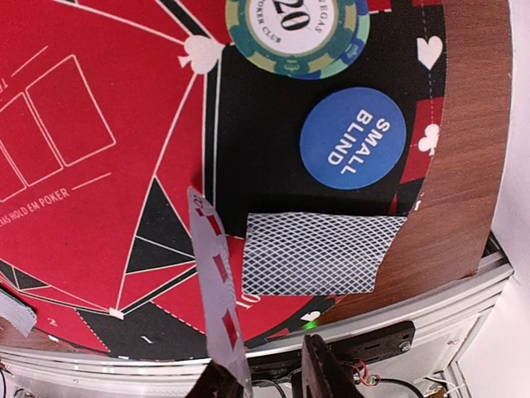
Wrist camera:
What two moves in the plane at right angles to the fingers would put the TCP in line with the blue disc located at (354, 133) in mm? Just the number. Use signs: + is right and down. (34, -67)
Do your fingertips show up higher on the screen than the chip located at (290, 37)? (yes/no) no
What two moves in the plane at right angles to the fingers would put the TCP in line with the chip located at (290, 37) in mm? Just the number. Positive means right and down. (5, -101)
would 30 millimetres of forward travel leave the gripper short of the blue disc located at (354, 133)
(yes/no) yes
